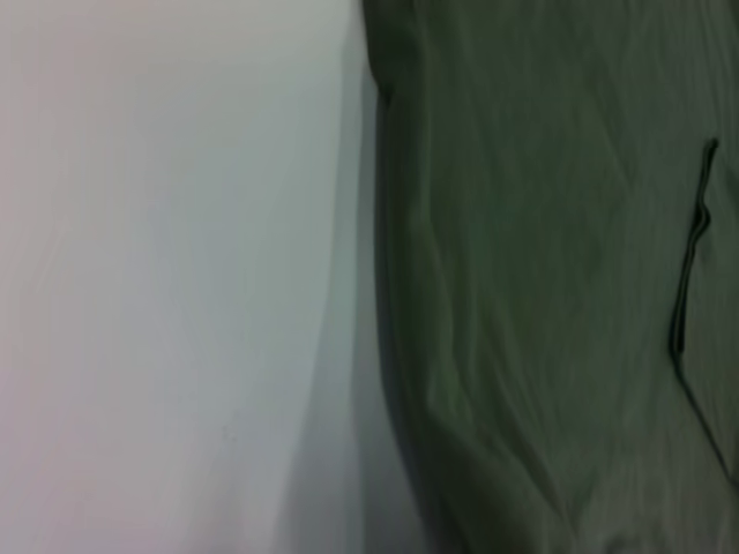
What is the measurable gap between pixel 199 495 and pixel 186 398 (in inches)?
0.76

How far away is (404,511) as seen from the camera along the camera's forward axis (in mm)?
191

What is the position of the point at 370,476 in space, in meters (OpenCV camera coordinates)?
(0.002, 0.050, 0.181)

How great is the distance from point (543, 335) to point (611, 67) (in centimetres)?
14.9

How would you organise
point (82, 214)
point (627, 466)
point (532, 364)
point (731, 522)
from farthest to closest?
point (731, 522) → point (627, 466) → point (532, 364) → point (82, 214)

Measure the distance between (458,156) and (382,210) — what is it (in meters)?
0.040

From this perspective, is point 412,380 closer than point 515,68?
Yes

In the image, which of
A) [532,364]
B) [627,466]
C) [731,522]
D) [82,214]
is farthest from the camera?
[731,522]

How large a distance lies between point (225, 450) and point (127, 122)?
2.68 inches

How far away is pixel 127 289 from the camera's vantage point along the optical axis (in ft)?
0.430

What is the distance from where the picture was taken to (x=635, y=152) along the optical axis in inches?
13.76

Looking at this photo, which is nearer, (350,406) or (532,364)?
(350,406)

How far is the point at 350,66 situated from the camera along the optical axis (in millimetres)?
187

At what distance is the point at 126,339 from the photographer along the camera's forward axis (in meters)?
0.130

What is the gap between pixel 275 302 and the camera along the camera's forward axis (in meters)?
0.160

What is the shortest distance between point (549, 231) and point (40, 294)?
0.644 ft

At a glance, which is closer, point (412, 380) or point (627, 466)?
point (412, 380)

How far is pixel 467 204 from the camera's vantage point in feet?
0.722

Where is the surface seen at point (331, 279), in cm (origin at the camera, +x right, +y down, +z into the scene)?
(-0.7, 0.0, 17.5)

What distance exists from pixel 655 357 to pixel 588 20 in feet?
0.542

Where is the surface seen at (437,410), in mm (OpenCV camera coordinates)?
(21, 36, 196)

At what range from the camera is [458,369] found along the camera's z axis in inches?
8.22

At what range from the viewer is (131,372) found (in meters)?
0.130
